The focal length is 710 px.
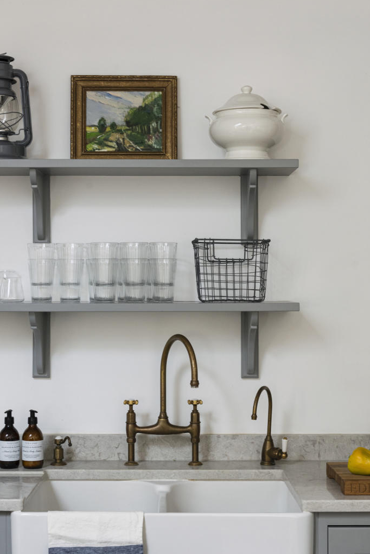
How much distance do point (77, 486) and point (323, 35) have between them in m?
1.71

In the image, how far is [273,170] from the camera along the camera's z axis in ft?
7.50

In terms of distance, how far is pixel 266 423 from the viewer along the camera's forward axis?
241 centimetres

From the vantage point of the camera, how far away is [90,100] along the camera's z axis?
2439 millimetres

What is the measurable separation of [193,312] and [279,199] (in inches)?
19.1

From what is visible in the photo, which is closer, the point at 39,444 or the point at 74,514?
the point at 74,514

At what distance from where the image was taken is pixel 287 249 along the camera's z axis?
243 centimetres

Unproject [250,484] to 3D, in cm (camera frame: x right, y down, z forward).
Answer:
(21, 65, 219)

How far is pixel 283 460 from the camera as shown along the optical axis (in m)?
2.37

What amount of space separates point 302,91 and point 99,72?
0.70 meters

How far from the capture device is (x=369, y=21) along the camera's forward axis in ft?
8.03

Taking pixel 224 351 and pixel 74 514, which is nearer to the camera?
pixel 74 514

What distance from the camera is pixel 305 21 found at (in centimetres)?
245

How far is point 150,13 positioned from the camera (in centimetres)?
247

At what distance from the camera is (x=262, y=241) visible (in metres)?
2.23

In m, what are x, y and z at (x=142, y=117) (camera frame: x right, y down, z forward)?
(-0.14, -0.54, 2.43)

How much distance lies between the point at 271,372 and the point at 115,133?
966mm

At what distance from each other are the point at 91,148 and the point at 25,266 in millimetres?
463

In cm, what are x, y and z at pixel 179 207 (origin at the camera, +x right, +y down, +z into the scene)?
(-2, -24, 245)

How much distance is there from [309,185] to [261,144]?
0.91 feet
